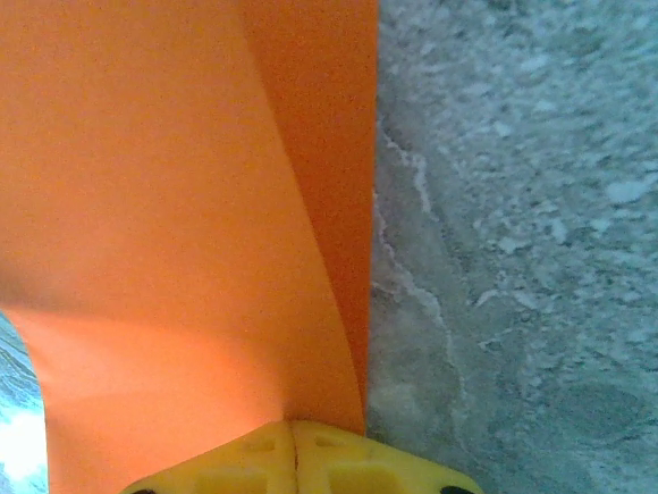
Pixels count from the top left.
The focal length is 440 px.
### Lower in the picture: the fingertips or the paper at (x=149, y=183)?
the fingertips

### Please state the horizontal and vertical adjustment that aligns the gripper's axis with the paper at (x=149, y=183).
left: 2.7 cm; up: 5.3 cm

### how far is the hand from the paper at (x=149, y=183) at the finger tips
~6.0 cm

